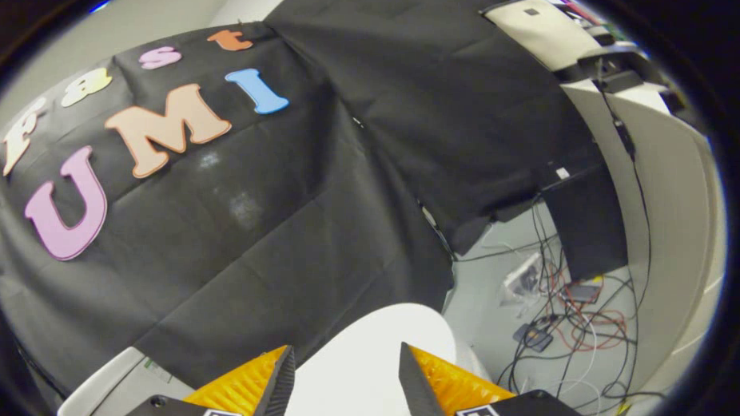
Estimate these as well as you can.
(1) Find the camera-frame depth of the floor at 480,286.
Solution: 35.5 inches.
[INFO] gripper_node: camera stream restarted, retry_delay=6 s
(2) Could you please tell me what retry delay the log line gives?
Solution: The log line gives a retry delay of 6 s.
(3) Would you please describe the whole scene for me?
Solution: A wide-angle view shows black sheeting with colourful letters attached to it on the left, and more black material beside it. On the right, a tangle of cables lies on the pale floor near a light-coloured surface. Two gripper fingers with orange-yellow parts reach in from the bottom, with a smooth white object between them.
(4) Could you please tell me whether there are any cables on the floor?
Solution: Yes, there are tangled cables on the floor.
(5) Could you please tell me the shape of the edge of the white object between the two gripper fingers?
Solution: Its visible edge is smoothly rounded.
